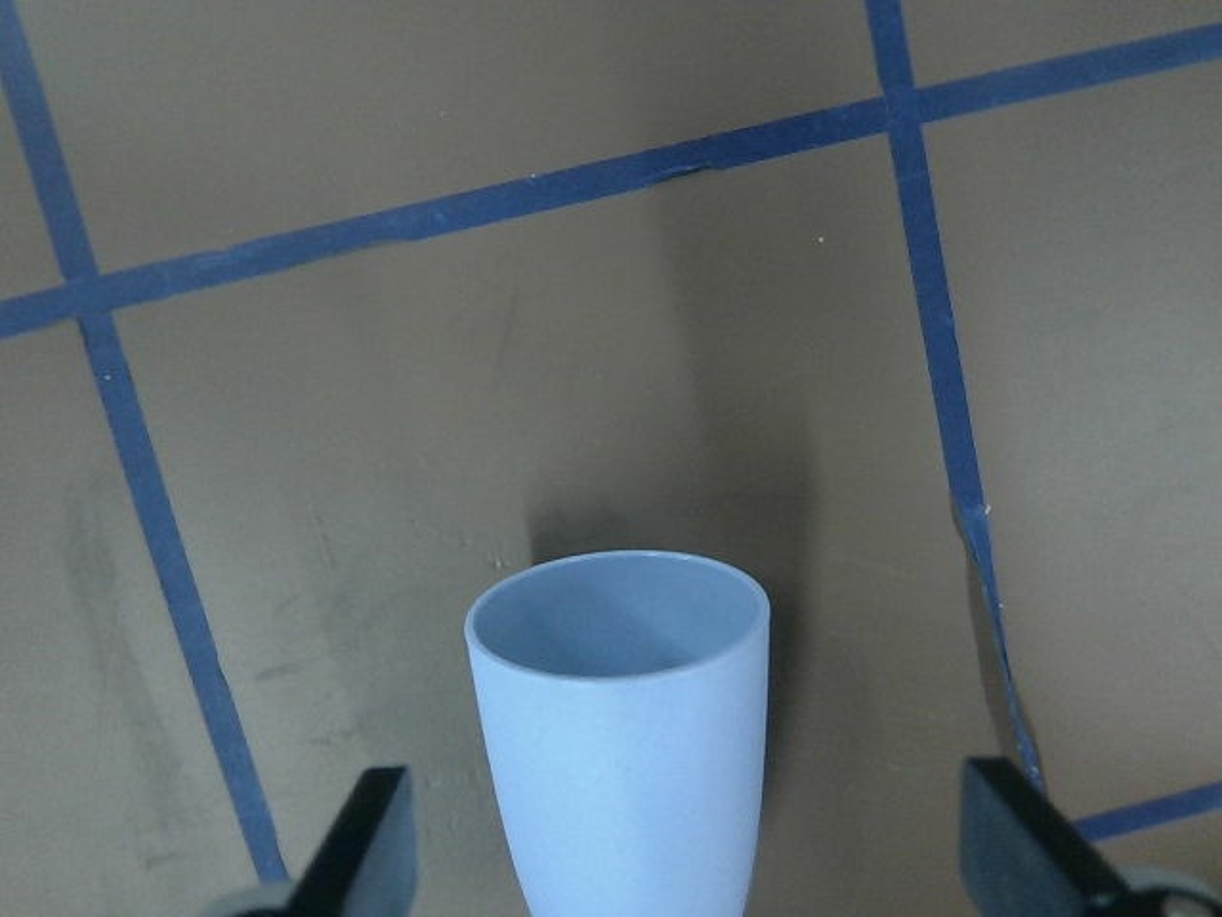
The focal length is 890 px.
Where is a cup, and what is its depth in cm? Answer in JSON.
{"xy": [621, 660], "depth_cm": 26.6}
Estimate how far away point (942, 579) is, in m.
0.278
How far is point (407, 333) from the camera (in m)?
0.257
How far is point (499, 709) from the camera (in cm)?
21.3
